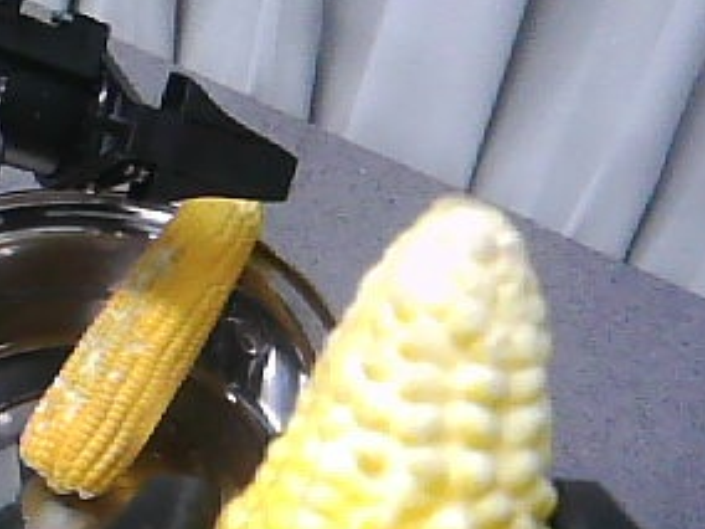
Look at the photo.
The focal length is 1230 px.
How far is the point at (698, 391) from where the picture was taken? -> 784 mm
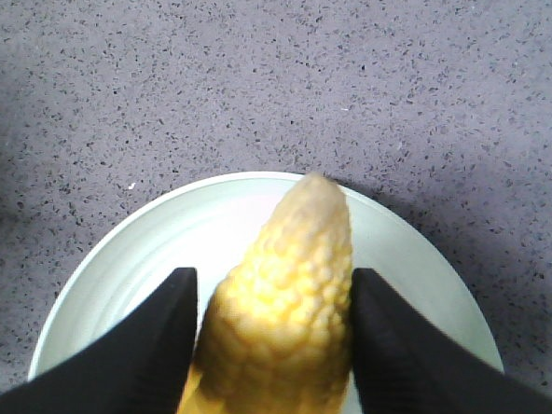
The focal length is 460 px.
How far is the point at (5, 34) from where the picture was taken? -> 280 mm
